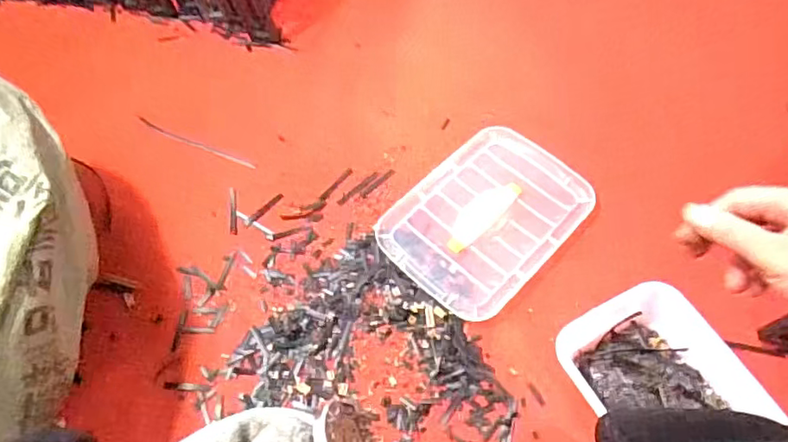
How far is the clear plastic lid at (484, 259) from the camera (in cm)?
97.3
